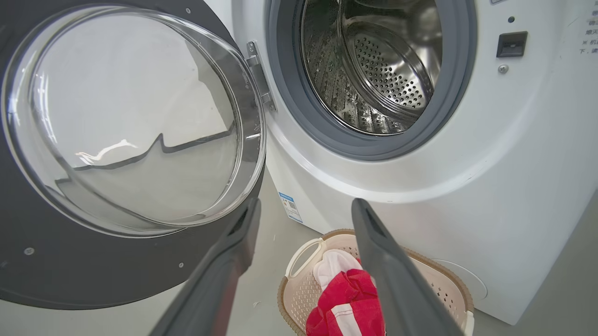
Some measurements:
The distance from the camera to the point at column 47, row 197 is 9 in.
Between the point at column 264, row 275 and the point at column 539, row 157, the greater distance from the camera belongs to the point at column 264, row 275.
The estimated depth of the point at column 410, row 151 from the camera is 15 in.
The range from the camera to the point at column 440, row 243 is 16 in.
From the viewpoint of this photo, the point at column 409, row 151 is 15 in away.
